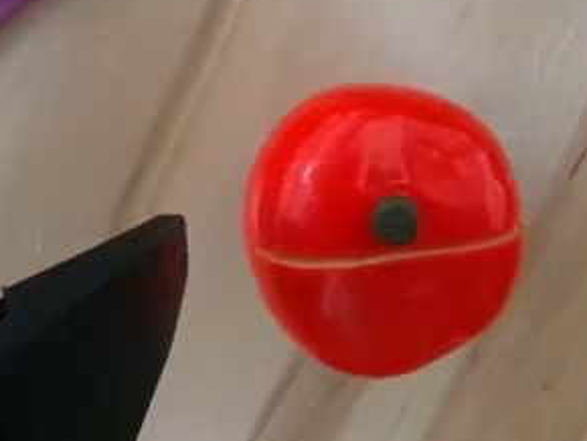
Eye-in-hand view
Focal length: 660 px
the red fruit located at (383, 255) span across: 0.054 meters
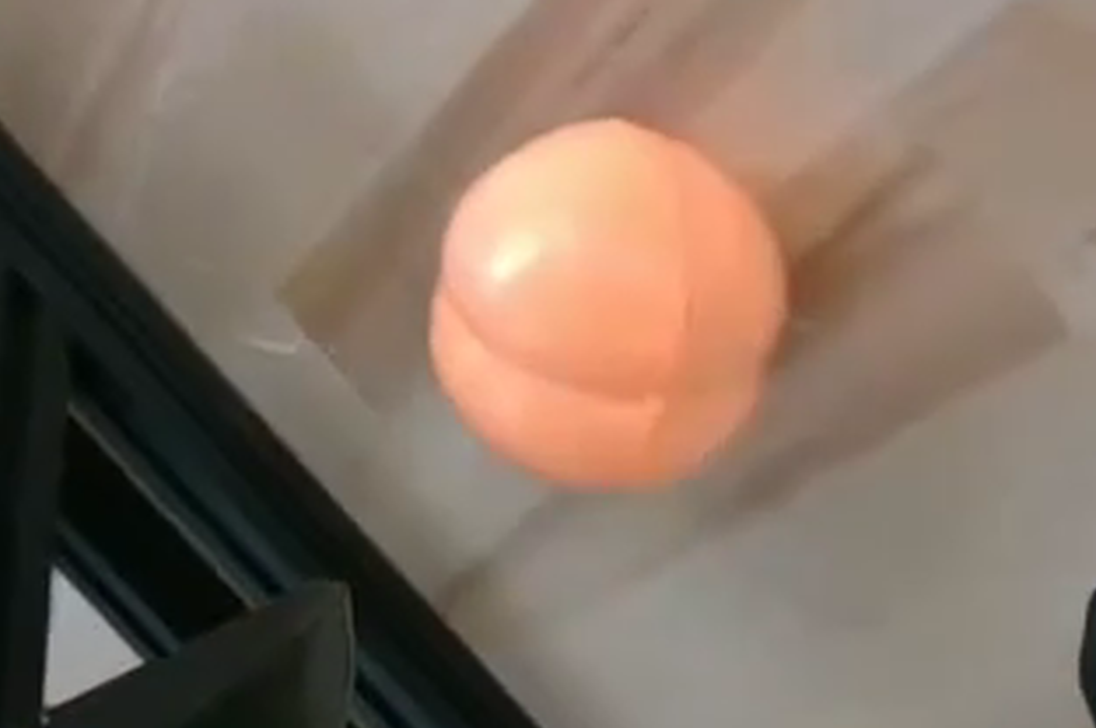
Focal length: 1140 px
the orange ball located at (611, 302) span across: 0.053 meters
